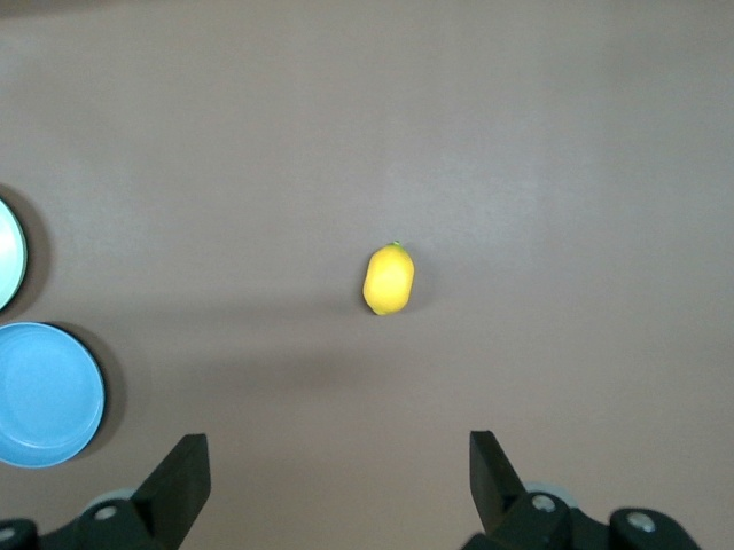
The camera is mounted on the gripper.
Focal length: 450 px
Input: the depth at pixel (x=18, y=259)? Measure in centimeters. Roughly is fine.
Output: Roughly 58 cm.
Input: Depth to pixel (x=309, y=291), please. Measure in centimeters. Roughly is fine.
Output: Roughly 59 cm.
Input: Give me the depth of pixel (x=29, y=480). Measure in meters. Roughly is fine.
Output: Roughly 0.63 m.
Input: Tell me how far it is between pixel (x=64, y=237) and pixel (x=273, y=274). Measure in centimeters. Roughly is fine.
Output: Roughly 29 cm.
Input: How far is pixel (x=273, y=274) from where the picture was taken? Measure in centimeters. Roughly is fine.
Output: Roughly 59 cm.
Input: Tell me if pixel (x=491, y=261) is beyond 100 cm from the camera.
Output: No.
